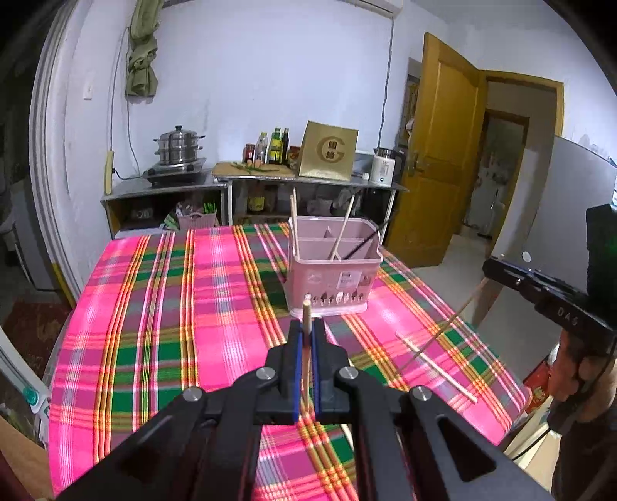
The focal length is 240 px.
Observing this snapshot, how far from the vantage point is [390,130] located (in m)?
1.60

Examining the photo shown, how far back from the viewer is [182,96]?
1098 mm

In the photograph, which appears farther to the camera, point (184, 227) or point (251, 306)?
point (184, 227)

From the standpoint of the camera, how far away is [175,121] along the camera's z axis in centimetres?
118.1

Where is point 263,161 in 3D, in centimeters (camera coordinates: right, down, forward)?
(-28.2, -69.2, 146.5)

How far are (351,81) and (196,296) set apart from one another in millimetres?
1744

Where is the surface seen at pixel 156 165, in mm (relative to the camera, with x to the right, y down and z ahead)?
(-839, -561, 1063)

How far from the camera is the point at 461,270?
2100 mm

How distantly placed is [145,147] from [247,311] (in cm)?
154.8

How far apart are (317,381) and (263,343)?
280mm

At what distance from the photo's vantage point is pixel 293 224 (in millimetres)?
363

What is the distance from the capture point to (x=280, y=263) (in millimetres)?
527

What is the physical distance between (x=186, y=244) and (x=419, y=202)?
160.8 cm

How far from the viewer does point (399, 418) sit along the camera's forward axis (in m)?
0.06

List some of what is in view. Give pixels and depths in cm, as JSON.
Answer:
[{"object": "bench", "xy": [162, 308], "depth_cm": 35.7}, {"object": "pink holder", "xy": [332, 278], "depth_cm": 36.8}]

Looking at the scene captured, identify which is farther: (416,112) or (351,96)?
(351,96)

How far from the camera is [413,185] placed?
149.1 centimetres

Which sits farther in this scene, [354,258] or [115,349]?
[354,258]
